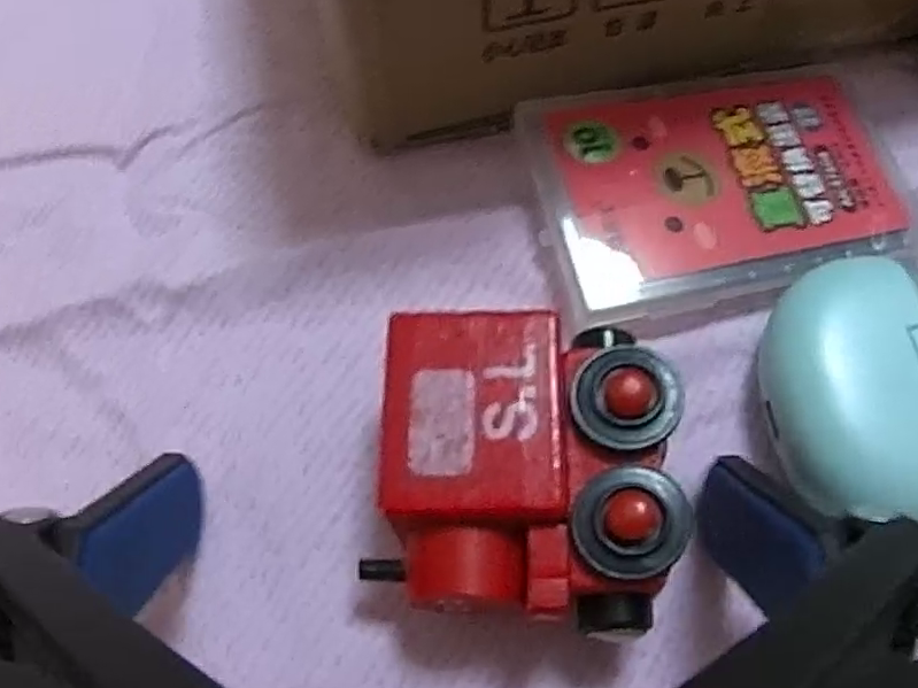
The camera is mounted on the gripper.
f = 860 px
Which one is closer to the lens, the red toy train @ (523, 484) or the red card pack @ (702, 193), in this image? Looks like the red toy train.
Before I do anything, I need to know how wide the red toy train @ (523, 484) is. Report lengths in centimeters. Approximately 5 centimeters.
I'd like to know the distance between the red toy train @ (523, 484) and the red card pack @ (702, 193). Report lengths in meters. About 0.08 meters, straight-line.
